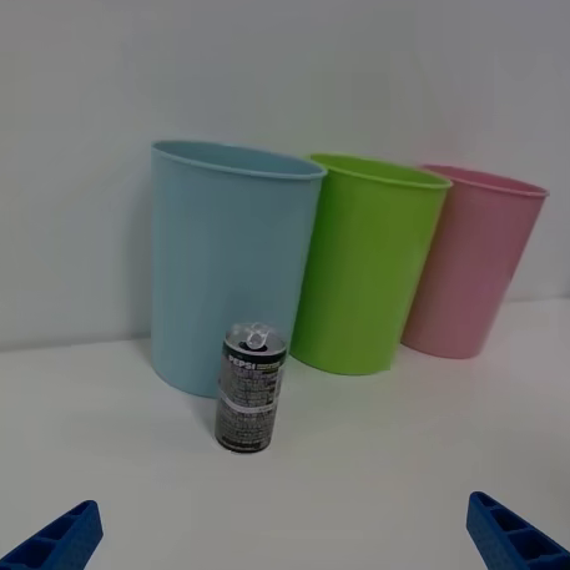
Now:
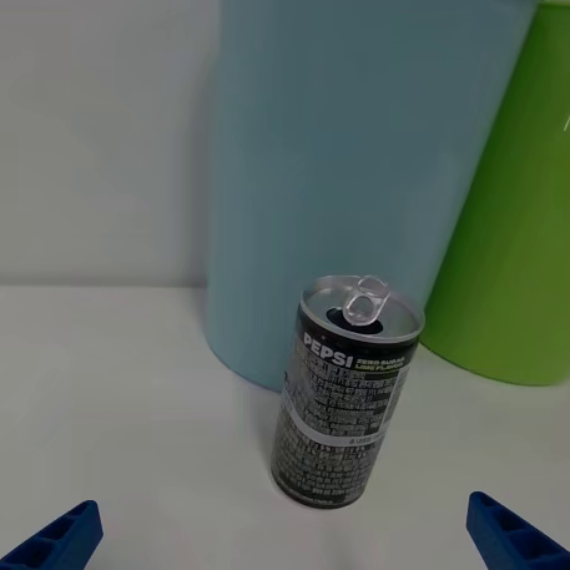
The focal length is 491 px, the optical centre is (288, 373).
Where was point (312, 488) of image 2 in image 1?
[242, 441]
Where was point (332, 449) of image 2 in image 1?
[250, 415]
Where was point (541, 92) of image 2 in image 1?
[336, 212]
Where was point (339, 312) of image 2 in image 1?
[245, 343]
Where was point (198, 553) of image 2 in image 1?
[187, 480]
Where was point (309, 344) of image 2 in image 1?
[232, 360]
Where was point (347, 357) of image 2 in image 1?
[252, 364]
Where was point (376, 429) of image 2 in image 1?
[271, 401]
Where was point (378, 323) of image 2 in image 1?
[265, 346]
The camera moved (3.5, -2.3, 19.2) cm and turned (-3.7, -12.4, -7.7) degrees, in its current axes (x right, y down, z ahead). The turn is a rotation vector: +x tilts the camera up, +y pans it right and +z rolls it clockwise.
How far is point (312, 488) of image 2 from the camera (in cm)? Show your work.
Same point in image 1: (242, 441)
Lens distortion: small
Corrected for the turn = (242, 441) rotated by (3.7, 12.4, 7.7) degrees = (342, 409)
Shift in y = 409 - 488 = -79 px
Pixels from centre = 409 - 373 = 36 px
Depth = (focal length × move down - pixels from centre × move ahead) / shift = (491 × (-2.3) - 36 × 19.2) / (-79) = (-1129.3 - 691.2) / (-79) = -1820.5 / (-79) = 23.0 cm
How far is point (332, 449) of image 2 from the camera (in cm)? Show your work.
Same point in image 1: (250, 415)
Lens distortion: small
Corrected for the turn = (250, 415) rotated by (3.7, 12.4, 7.7) degrees = (353, 385)
Shift in y = 385 - 449 = -64 px
Pixels from centre = 385 - 373 = 12 px
Depth = (focal length × move down - pixels from centre × move ahead) / shift = (491 × (-2.3) - 12 × 19.2) / (-64) = (-1129.3 - 230.4) / (-64) = -1359.7 / (-64) = 21.2 cm
